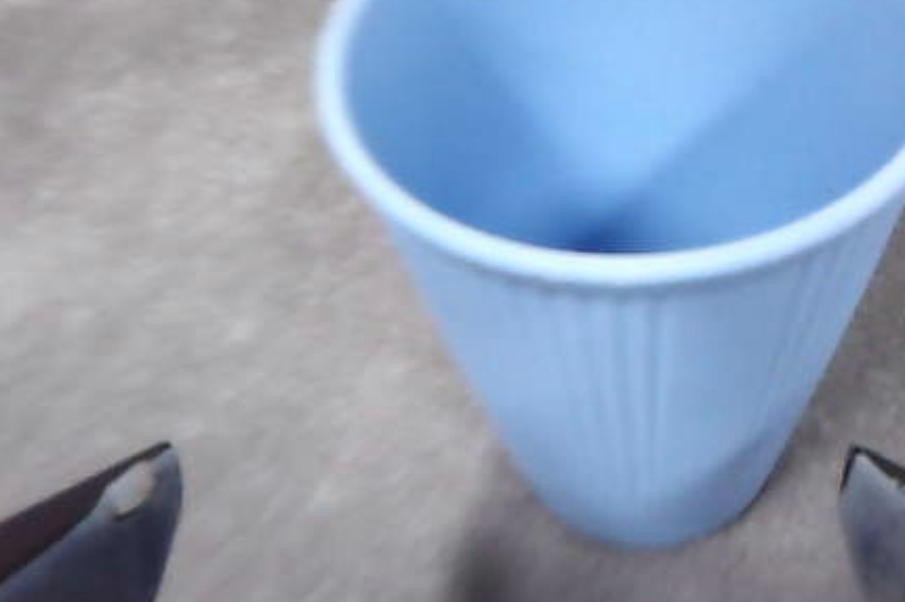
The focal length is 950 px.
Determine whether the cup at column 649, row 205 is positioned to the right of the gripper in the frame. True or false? true
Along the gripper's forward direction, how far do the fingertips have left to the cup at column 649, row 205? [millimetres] 64 mm
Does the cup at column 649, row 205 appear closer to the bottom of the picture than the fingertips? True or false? false
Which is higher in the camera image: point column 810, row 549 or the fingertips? the fingertips
